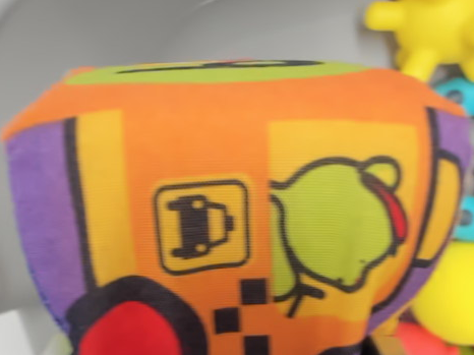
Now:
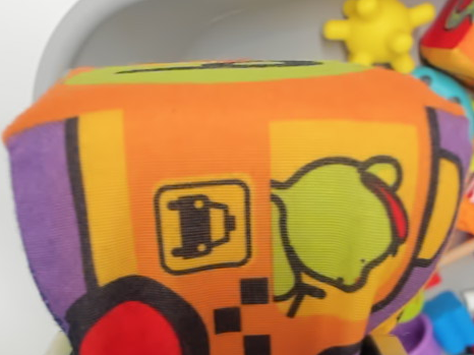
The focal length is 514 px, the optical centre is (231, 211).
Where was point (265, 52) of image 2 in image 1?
[279, 48]
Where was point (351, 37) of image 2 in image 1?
[406, 26]
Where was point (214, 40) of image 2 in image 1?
[206, 31]
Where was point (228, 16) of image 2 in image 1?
out of view
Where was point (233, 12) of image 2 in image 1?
out of view
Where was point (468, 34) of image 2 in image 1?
out of view
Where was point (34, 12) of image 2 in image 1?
out of view
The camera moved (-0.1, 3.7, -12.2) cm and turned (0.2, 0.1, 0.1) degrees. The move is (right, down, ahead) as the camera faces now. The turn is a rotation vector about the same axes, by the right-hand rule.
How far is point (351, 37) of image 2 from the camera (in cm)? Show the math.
Same point in image 1: (406, 26)
Lens distortion: small
Without the rotation = (406, 26) rotated by (-0.2, -0.1, -0.1) degrees = (404, 28)
Disparity in x = 404 − 351 = 53 px
Pixels from centre = 404 − 231 = 173 px
Depth = (focal length × move right − pixels from centre × move ahead) / disparity = (514 × (-0.1) − 173 × (-12.2)) / 53 = (-51.4 − (-2110.6)) / 53 = 2059.2 / 53 = 38.9 cm
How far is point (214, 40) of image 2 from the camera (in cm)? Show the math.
Same point in image 1: (206, 31)
Lens distortion: small
Without the rotation = (206, 31) rotated by (-0.2, -0.1, -0.1) degrees = (205, 33)
Disparity in x = 205 − 214 = -9 px, too small to triangulate
Estimated depth ≈ 41.6 cm
